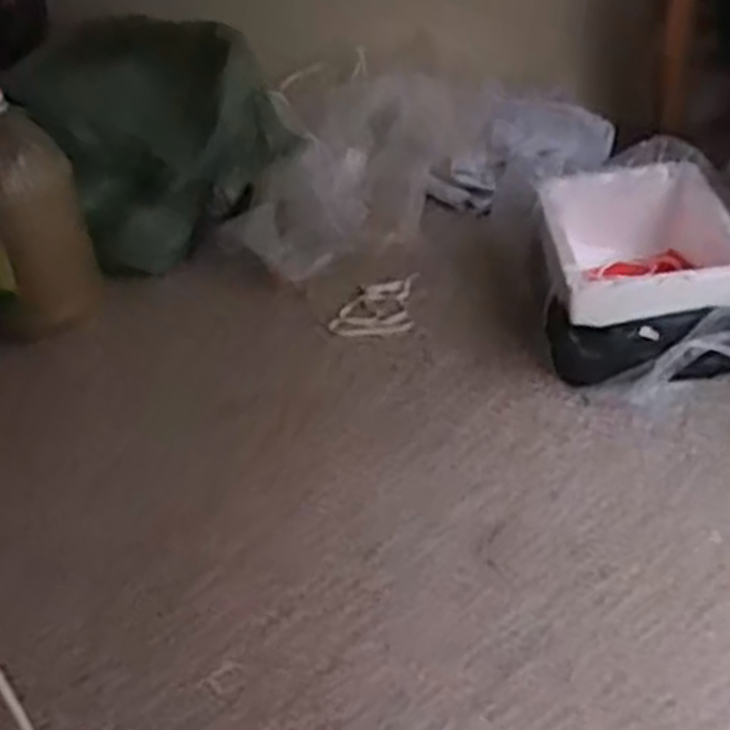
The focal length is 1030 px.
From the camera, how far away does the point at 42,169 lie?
1459 millimetres

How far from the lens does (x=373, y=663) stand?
106.0cm

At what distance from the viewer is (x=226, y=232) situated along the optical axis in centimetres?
167.8

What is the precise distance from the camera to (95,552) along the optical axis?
120.6 cm

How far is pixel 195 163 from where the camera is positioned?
1.649 meters

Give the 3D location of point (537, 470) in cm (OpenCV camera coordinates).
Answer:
(21.1, 12.9, 126.0)

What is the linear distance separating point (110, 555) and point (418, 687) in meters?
0.406

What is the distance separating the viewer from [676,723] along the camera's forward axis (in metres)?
0.977

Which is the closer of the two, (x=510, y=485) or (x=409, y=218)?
(x=510, y=485)

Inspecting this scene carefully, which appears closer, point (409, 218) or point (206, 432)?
point (206, 432)

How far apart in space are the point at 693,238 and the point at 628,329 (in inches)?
12.67

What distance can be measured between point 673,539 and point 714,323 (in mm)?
305

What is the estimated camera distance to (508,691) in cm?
103.0

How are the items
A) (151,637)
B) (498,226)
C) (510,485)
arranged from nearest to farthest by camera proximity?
(151,637) → (510,485) → (498,226)

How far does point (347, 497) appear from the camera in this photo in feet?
4.147

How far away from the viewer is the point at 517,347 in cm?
145.0

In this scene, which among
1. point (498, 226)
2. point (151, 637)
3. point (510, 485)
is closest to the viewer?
point (151, 637)

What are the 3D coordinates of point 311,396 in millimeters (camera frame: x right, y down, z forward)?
(-73, 44, 1414)

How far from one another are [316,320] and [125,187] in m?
0.363

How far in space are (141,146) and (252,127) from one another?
18.4cm

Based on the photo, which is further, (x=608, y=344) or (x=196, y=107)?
(x=196, y=107)

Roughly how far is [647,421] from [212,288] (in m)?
0.690

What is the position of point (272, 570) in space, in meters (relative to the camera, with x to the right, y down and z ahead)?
(-0.105, 0.235, 1.171)
